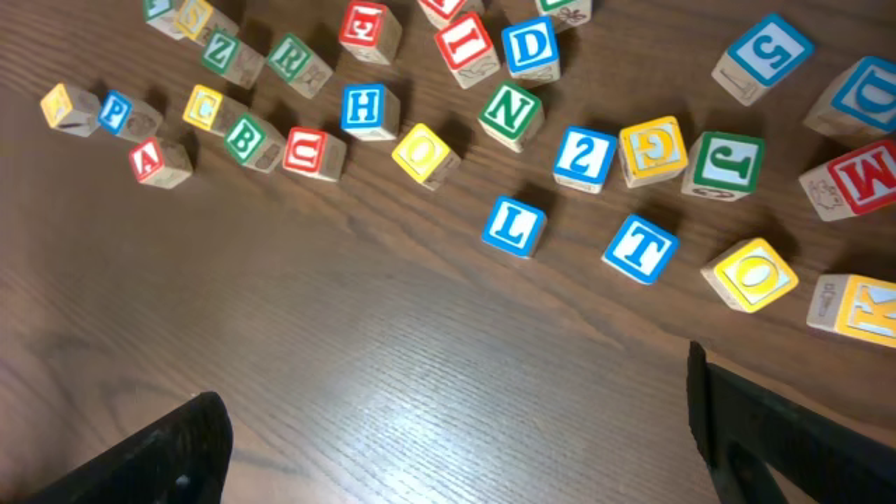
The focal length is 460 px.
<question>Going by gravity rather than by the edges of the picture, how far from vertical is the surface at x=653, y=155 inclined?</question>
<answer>89 deg</answer>
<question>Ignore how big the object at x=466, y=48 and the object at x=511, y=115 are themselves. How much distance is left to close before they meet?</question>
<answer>0.9 inches</answer>
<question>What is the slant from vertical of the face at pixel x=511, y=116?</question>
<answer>89 deg</answer>
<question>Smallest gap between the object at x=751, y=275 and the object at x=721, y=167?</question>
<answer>0.9 inches</answer>
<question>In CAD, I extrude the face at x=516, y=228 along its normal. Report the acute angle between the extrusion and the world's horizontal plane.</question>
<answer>88 deg</answer>
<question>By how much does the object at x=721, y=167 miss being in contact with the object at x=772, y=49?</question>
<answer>1.0 inches</answer>
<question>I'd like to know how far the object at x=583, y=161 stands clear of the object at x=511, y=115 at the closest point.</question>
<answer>0.8 inches</answer>
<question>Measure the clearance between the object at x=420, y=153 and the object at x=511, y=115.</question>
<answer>0.9 inches</answer>
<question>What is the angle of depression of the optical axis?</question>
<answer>74 deg</answer>
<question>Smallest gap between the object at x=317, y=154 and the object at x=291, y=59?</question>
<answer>1.3 inches</answer>
